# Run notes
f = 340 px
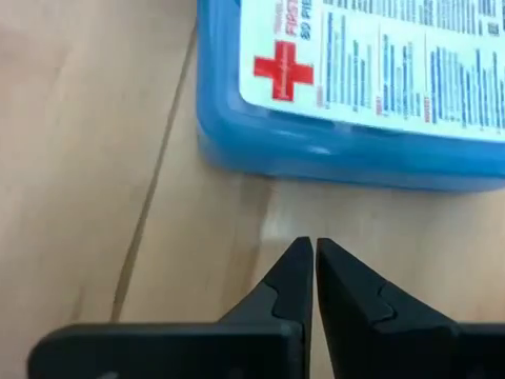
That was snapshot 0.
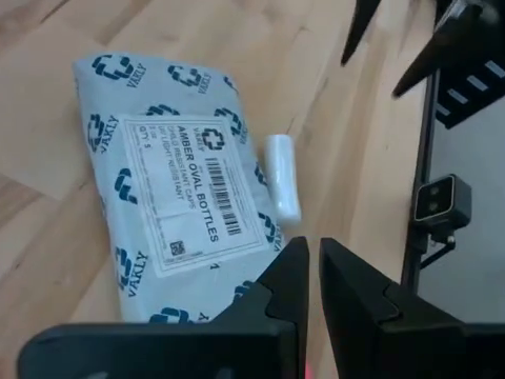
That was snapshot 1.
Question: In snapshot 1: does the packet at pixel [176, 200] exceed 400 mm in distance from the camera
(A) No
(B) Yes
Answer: A

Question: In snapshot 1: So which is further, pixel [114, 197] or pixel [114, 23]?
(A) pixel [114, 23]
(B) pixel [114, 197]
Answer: A

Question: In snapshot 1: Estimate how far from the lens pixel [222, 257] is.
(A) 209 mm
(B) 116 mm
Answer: A

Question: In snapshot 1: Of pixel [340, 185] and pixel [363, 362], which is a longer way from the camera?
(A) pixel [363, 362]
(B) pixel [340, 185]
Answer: B

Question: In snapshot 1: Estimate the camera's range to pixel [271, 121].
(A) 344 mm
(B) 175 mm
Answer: A

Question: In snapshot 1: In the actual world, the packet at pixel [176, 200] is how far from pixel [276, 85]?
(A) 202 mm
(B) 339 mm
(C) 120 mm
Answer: A

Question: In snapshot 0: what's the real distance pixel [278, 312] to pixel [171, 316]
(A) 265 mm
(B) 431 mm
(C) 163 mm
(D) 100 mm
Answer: D

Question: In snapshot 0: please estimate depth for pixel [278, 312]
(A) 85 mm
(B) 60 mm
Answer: B

